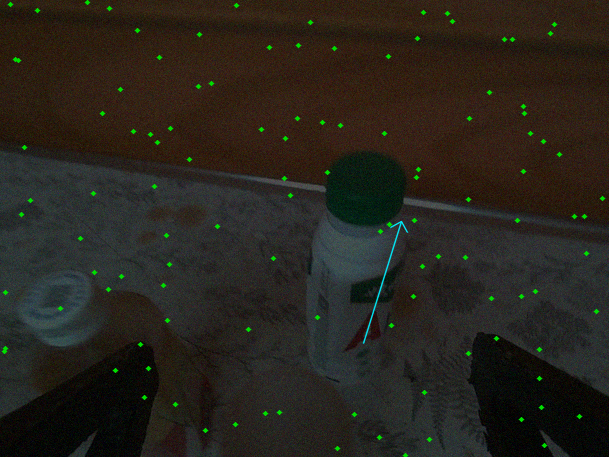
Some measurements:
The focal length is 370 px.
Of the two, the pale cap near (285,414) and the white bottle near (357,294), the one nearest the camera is the pale cap.
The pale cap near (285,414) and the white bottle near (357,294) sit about 11.3cm from each other.
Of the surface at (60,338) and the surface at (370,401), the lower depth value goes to the surface at (60,338).
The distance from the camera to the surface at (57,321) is 15.2cm.
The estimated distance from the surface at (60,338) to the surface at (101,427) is 9.8cm.
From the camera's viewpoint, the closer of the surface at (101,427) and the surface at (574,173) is the surface at (101,427).
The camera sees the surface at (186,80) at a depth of 44.4cm.
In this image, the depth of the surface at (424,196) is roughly 47.8cm.
